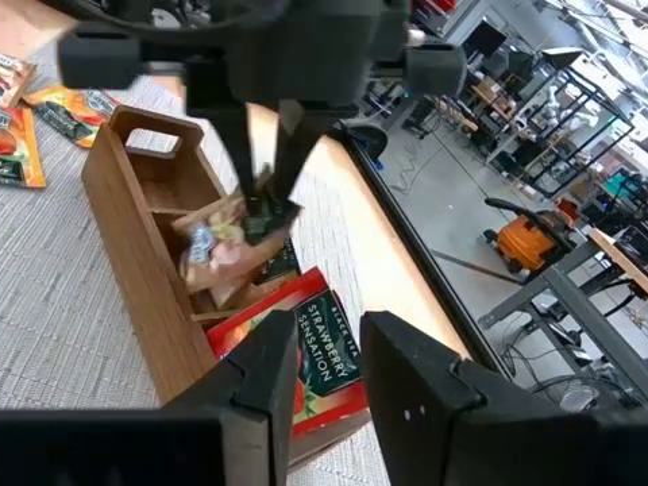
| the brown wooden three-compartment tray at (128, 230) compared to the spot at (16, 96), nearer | brown wooden three-compartment tray at (128, 230) |
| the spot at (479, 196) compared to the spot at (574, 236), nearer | spot at (574, 236) |
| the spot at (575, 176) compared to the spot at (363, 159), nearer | spot at (363, 159) |
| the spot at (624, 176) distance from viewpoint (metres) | 4.14 |
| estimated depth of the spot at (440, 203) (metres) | 3.96 |
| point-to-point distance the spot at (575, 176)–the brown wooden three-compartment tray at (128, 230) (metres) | 4.92 |
